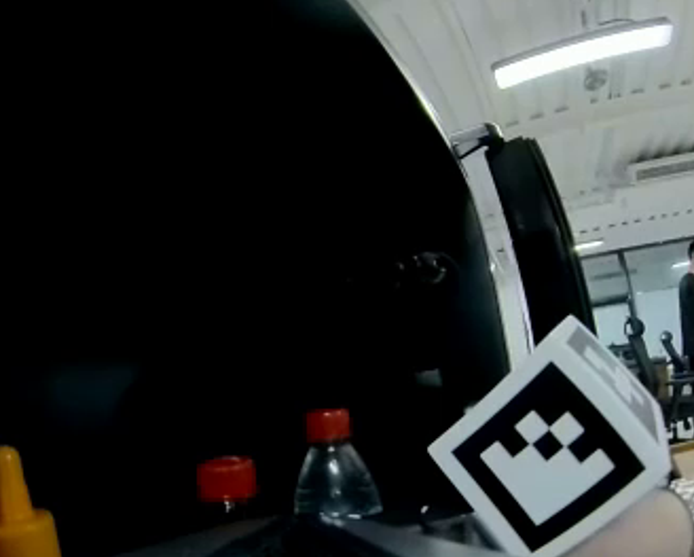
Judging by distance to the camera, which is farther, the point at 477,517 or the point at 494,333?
the point at 494,333

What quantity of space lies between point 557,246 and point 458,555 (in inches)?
9.38

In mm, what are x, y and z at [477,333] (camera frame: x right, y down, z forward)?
(99, 38, 238)

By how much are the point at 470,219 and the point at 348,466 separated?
0.692ft

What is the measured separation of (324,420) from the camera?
0.198 m

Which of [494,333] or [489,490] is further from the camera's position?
[494,333]

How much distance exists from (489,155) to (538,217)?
0.070 meters

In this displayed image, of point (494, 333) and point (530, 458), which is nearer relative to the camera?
point (530, 458)

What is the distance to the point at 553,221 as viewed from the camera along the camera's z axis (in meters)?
0.241

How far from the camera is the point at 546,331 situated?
22.6cm

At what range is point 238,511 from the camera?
0.381 ft

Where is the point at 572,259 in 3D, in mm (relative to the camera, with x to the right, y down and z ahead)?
(169, -21, 229)

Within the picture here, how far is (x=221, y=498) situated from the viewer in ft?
0.370

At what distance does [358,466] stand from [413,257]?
15.6cm

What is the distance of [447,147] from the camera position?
0.748 ft

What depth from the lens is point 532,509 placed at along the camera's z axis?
0.092m

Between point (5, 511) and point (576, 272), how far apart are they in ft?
1.113

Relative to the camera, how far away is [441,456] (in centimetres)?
11.4

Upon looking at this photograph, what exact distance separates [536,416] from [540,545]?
1.93 inches

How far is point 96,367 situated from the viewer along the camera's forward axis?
0.242 metres

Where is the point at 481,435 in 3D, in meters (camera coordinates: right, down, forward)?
(0.053, 0.056, 0.110)
